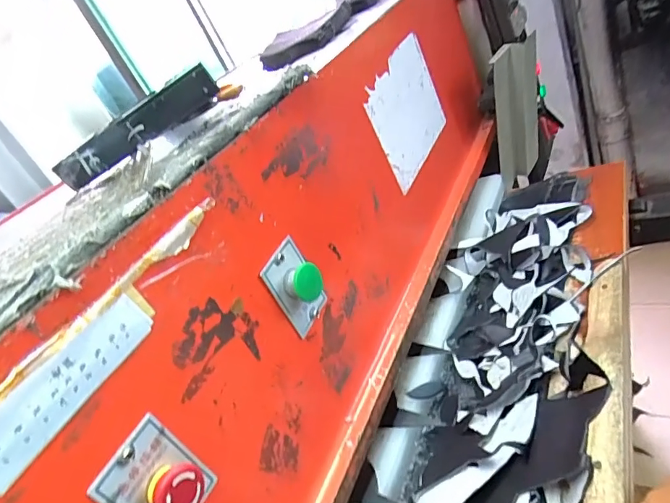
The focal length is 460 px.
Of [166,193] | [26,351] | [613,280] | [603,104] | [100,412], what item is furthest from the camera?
[603,104]

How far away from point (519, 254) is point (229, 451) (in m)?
0.510

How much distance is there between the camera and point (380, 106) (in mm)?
645

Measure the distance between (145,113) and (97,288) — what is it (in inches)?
7.47

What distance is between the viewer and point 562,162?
1.981 meters

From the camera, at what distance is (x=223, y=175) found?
1.349 ft

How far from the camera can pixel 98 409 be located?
1.021ft

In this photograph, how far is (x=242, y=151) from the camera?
1.409 ft

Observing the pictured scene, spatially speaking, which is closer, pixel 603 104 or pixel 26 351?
pixel 26 351

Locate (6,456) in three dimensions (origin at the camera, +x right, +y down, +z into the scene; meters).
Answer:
(-0.189, 0.117, 0.266)

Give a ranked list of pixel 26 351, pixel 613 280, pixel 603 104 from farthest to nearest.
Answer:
pixel 603 104 → pixel 613 280 → pixel 26 351

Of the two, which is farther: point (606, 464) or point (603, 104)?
point (603, 104)

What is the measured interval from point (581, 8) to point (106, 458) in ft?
6.460

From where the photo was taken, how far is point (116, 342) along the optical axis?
12.67 inches

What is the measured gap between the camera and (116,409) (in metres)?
0.321

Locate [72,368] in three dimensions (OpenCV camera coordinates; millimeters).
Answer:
(-169, 75, 297)

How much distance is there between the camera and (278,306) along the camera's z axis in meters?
0.457

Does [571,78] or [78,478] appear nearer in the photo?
[78,478]

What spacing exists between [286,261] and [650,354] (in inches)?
64.02

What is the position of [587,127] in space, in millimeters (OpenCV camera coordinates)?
(978, -479, 1795)

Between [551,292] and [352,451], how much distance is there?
346 millimetres

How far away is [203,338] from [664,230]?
2.394 ft

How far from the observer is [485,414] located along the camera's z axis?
53.4 cm
